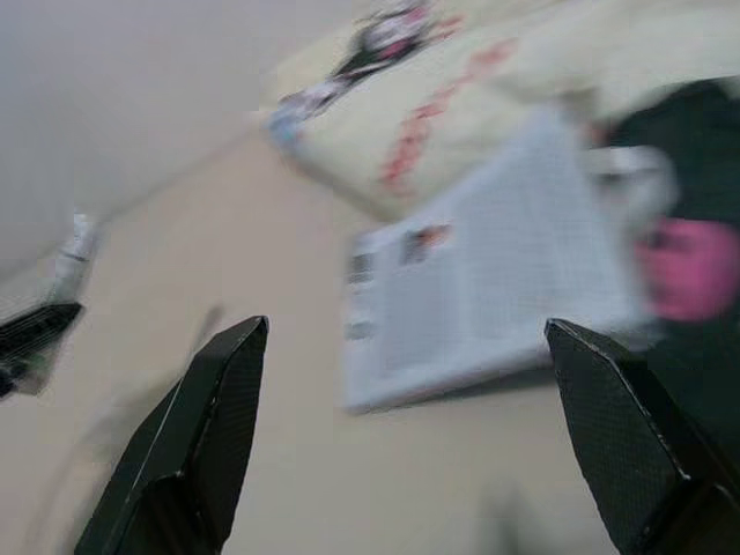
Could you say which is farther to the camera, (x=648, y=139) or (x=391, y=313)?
(x=391, y=313)

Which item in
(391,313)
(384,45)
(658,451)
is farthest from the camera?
(384,45)

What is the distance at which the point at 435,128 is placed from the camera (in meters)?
0.36

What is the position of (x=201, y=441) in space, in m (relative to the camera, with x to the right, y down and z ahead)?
(-0.025, 0.025, 0.069)

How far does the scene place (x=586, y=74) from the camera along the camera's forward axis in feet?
0.89

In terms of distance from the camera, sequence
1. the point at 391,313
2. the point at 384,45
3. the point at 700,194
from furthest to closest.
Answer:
the point at 384,45, the point at 391,313, the point at 700,194

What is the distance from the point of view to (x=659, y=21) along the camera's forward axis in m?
0.24

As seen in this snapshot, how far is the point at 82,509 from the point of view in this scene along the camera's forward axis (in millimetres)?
404

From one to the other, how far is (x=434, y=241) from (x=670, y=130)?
0.531ft

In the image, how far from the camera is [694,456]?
0.217ft

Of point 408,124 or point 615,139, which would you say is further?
point 408,124

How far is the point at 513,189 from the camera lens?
293mm

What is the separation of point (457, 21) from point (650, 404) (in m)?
0.77

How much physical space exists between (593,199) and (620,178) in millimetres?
15

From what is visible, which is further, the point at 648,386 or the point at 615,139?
the point at 615,139

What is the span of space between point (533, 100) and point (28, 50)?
98.8 centimetres

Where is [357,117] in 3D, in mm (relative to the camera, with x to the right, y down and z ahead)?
(-11, -155, 465)

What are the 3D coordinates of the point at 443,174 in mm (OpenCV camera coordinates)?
(55, -74, 350)

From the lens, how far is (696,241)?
18.3 cm

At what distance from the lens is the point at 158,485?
63 mm

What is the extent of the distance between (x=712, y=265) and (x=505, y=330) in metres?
0.10

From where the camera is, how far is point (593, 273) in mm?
223

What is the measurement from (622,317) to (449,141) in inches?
7.44
